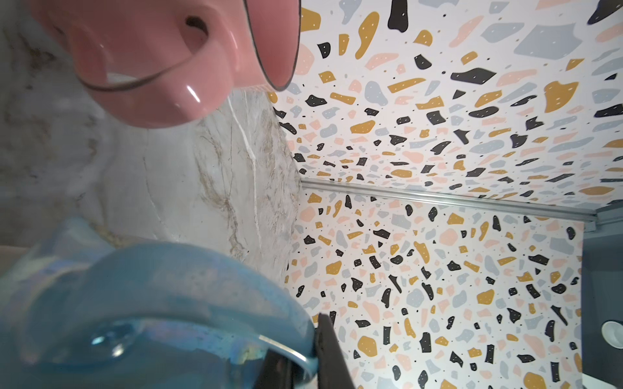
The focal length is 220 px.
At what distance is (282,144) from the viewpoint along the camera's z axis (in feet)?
1.706

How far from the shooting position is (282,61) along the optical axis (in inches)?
5.78

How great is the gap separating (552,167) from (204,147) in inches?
30.26

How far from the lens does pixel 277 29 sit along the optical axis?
0.482 feet

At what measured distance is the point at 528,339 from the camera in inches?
27.61

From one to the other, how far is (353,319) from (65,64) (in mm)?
816

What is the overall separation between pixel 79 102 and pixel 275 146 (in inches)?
13.85

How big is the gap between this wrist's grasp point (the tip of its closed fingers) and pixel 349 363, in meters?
0.770

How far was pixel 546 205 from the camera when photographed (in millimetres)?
730

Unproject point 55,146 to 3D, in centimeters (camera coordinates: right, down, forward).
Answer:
(-14.2, -3.1, 12.4)

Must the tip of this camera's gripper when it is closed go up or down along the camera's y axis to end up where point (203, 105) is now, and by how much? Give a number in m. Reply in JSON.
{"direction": "up", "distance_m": 0.087}

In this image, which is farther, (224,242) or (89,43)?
(224,242)

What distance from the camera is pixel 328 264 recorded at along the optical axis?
79.3 centimetres

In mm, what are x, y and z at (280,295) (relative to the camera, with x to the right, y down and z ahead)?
(-9, 30, 77)

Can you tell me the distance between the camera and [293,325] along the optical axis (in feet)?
0.243

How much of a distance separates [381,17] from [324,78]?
0.127m

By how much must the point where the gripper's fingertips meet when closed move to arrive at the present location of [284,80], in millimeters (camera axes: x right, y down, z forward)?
(-14, -125, 46)

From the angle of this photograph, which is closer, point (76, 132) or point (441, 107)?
point (76, 132)

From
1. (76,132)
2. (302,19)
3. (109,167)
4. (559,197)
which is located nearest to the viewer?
(76,132)

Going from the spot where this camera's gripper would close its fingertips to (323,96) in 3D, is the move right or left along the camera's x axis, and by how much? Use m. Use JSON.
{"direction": "right", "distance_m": 0.032}

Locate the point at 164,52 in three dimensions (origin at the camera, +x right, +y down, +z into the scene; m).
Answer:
(-0.067, -0.067, 0.103)

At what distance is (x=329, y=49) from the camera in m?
0.339

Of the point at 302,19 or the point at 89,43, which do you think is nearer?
the point at 89,43

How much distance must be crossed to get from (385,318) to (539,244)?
569mm

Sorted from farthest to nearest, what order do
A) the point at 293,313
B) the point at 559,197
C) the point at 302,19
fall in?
the point at 559,197, the point at 302,19, the point at 293,313

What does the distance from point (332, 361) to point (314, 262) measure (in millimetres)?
747

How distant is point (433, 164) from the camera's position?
0.608 m
